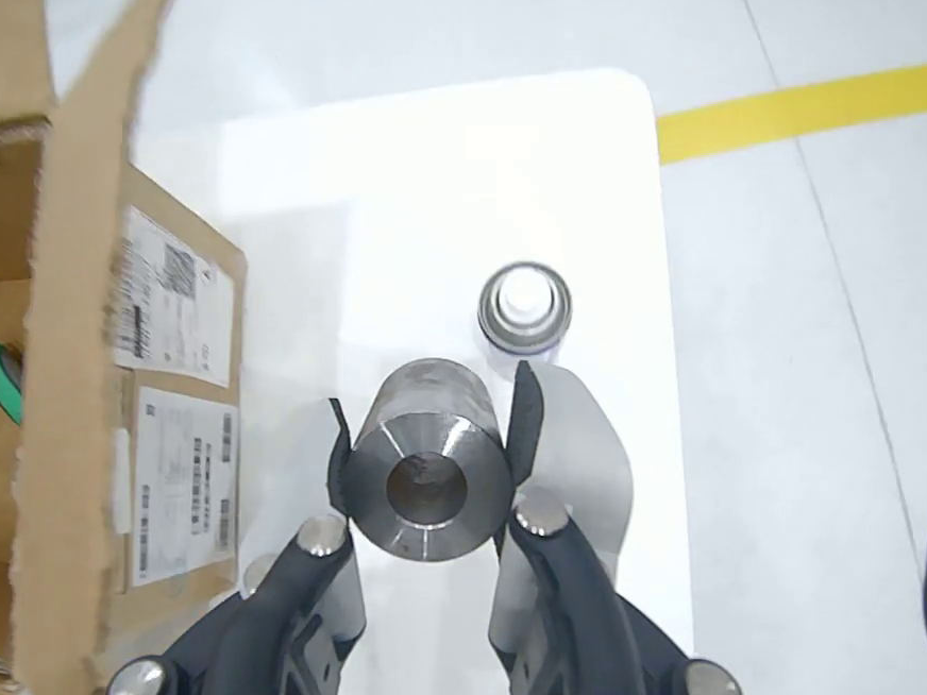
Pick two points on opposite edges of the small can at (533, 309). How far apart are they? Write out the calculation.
Physical size ≈ 4.3 cm
Endpoints: (478, 309), (571, 309)
Size in the image = 571 - 478 = 93 px
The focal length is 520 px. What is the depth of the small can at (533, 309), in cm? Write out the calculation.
Distance from the camera = focal length × physical size / size in the image = 520 × 4.3 / 93 = 24.0 cm
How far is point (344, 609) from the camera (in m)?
0.09
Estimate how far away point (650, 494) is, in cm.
31.0
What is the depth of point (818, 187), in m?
0.86
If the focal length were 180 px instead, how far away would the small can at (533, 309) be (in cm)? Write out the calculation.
Distance from the camera = focal length × physical size / size in the image = 180 × 4.3 / 93 = 8.3 cm
